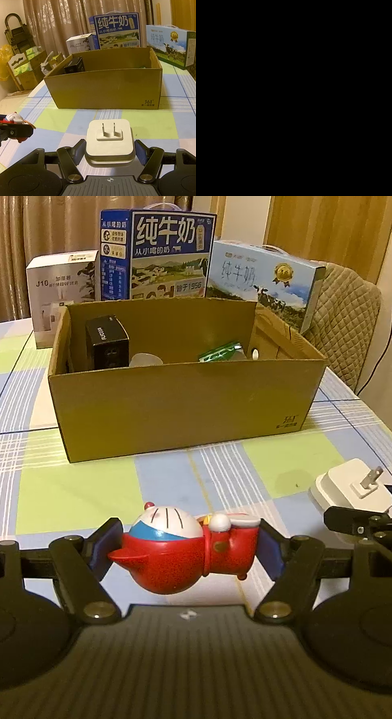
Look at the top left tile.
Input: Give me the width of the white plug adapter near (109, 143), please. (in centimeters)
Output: 5.1 cm.
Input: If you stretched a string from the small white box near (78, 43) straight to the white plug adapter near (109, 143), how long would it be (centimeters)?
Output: 58.0 cm.
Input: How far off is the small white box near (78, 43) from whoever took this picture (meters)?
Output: 0.535 m.
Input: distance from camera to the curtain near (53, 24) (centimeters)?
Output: 128.6 cm.
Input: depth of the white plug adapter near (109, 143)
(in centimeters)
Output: 12.5 cm.
